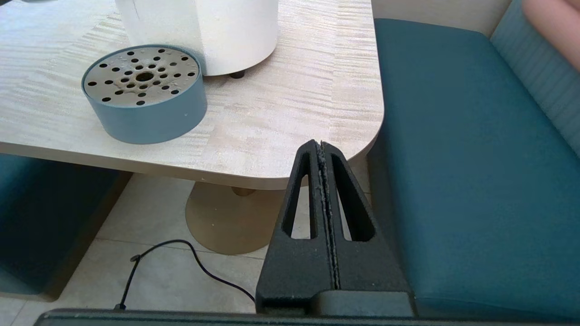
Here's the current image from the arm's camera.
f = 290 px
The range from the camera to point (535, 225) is 627 millimeters.
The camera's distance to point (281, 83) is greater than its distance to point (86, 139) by 86 millimeters.
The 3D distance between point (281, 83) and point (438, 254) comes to 453 millimeters.
